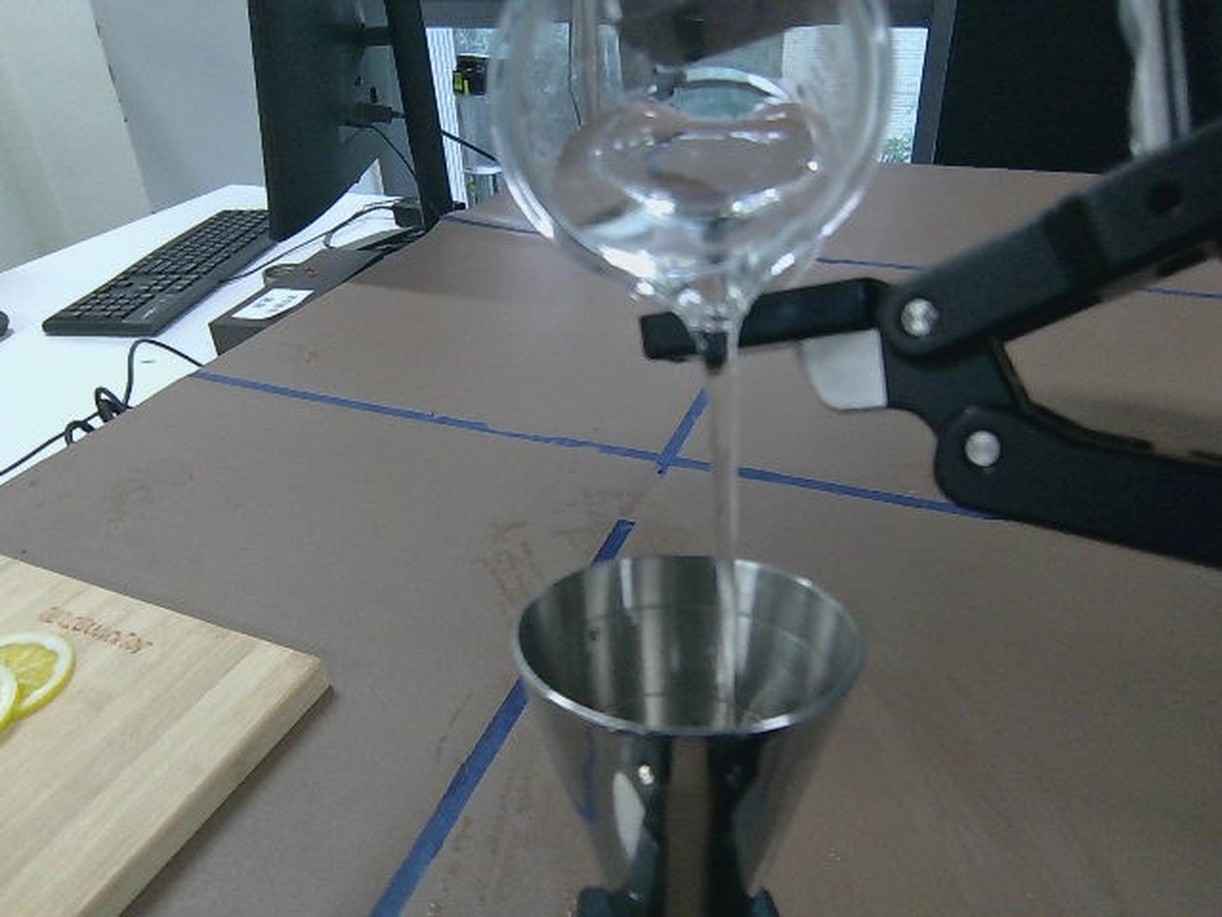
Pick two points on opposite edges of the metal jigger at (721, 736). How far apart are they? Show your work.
Physical span ≈ 3.5 cm
Edge pixels: (547, 736), (825, 736)
Span in the image = 825 - 547 = 278 px
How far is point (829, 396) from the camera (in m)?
0.138
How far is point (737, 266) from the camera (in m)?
0.127
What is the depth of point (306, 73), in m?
0.870
